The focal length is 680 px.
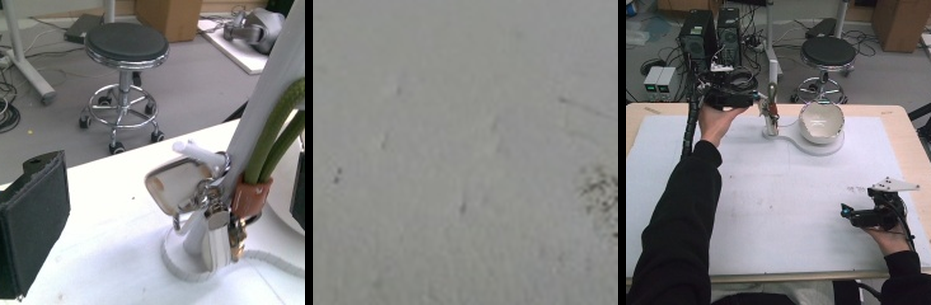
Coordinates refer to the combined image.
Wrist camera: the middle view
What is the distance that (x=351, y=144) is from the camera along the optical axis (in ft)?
0.57

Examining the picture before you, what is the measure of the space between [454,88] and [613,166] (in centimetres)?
4.7

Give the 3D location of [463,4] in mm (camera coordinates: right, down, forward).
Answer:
(-1, -44, 210)

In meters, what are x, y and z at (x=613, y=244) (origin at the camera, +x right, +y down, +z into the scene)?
(0.033, 0.021, 0.159)

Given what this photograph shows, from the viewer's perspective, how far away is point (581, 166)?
0.17 m

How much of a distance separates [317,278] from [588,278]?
0.06 meters

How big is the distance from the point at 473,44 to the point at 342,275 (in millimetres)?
81

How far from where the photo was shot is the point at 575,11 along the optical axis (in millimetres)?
208

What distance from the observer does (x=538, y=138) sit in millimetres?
178

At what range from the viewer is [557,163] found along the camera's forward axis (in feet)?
0.57

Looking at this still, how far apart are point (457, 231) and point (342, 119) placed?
0.151 feet

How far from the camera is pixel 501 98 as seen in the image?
0.610 feet

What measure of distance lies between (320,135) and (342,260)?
3.8 centimetres

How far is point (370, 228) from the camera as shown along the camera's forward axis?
15.9 cm

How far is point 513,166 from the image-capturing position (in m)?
0.17

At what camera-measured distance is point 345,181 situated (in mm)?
167

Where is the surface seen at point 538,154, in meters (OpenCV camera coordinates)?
(0.017, 0.001, 0.174)

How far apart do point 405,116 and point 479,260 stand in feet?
0.15
